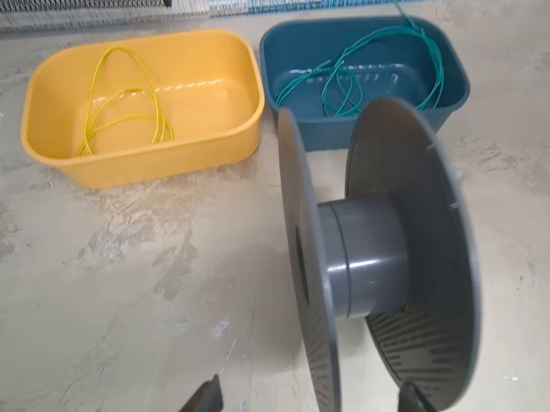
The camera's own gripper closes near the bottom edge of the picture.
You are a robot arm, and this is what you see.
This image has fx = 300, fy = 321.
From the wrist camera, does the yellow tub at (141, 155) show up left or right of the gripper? Left, judging by the image.
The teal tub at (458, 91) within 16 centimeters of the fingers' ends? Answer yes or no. No.
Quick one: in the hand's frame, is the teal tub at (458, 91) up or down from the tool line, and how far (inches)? Shift 2.7 inches up.
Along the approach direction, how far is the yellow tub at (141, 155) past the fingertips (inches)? About 9.4 inches, forward only.
